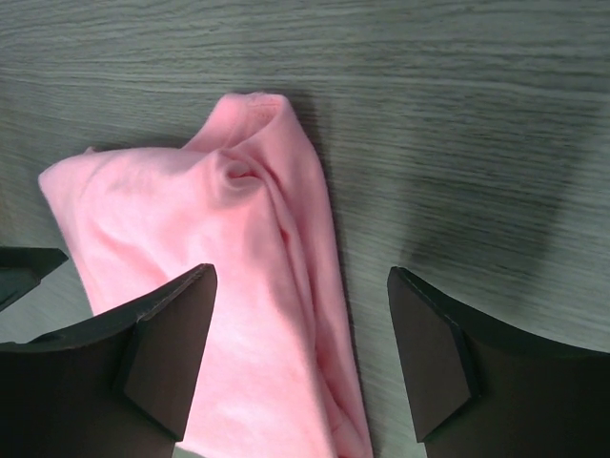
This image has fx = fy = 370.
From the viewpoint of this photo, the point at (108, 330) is 3in away.
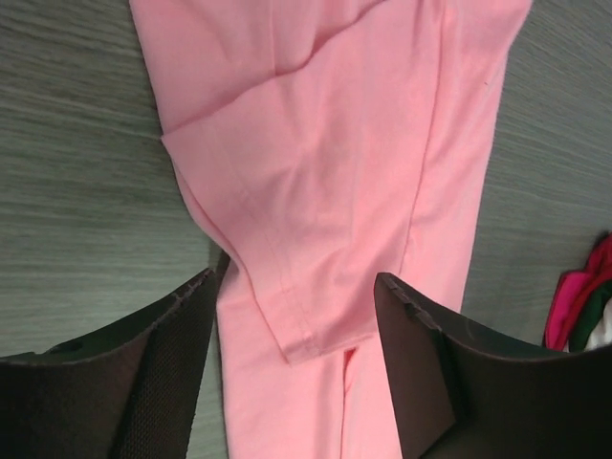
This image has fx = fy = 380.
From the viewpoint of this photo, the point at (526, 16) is 10in away.
